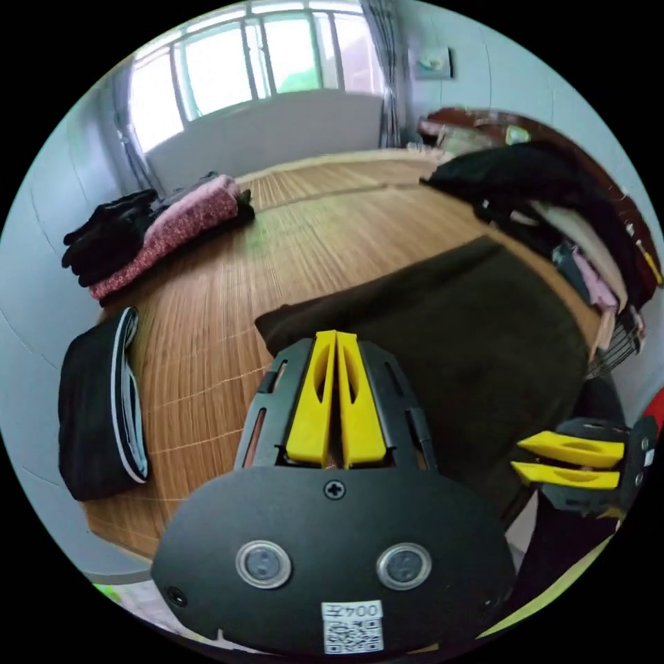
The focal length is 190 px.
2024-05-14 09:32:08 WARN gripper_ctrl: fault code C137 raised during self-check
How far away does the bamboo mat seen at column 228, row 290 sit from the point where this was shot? The depth of the bamboo mat seen at column 228, row 290 is 0.302 meters.
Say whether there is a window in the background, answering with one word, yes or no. Yes
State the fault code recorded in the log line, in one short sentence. The recorded fault code is C137.
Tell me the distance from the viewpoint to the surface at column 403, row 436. In this image, the depth of the surface at column 403, row 436 is roughly 0.065 meters.
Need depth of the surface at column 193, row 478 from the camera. Seen from the camera, the surface at column 193, row 478 lies at a depth of 0.153 meters.
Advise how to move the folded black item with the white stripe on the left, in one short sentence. Grip it through all its layers and lift it slowly so that it stays folded.
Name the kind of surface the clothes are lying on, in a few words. A brown bamboo-style mat
